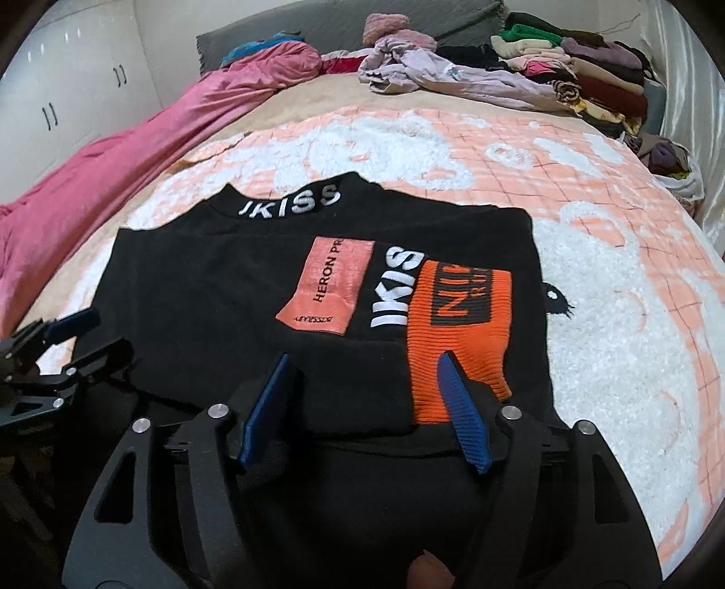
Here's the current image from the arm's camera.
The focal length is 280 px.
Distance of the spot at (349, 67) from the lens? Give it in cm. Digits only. 115.2
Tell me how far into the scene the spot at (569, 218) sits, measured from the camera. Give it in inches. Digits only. 8.1
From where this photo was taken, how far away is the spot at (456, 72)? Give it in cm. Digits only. 62.3
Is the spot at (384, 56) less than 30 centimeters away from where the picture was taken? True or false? False
